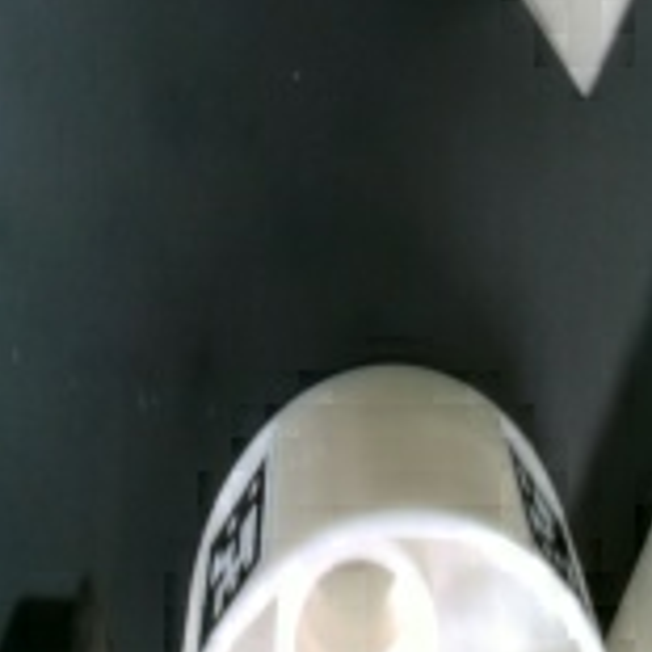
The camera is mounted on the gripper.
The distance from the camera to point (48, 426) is 15.7 centimeters.
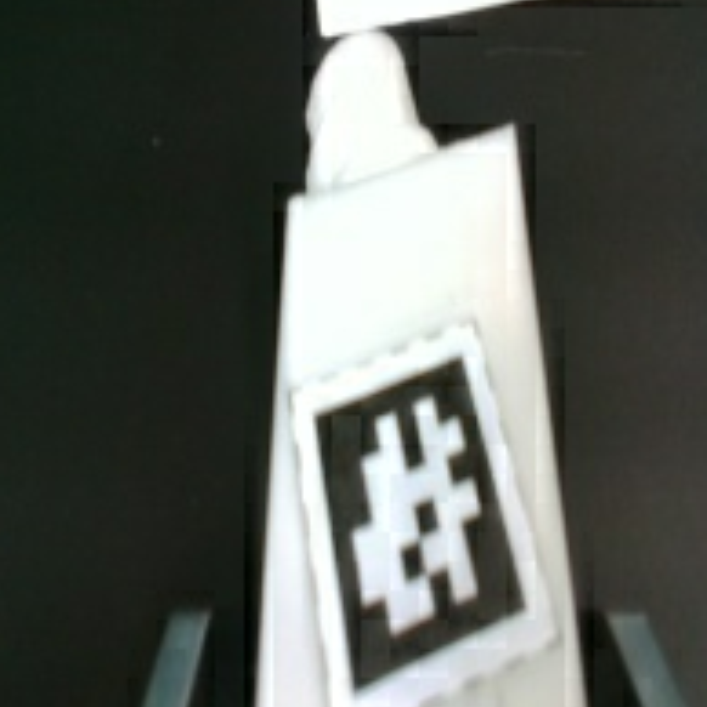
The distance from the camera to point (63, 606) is 10.0 centimeters.
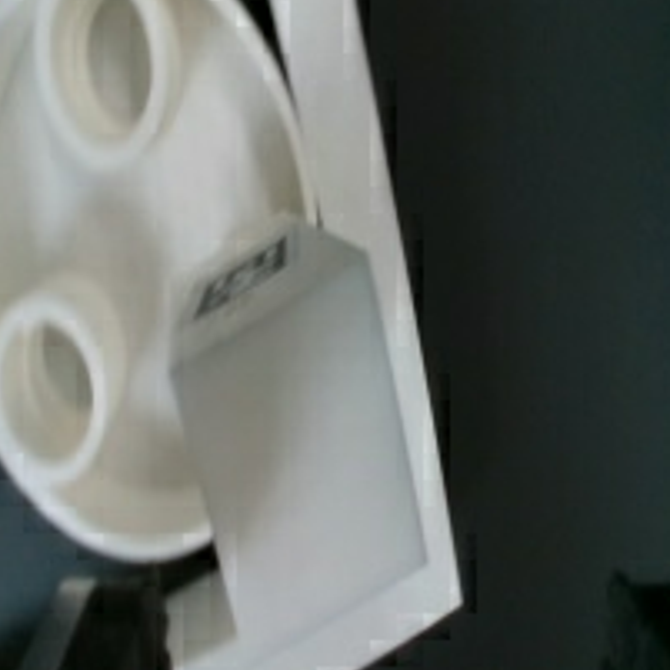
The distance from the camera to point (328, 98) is 14.4 centimeters.
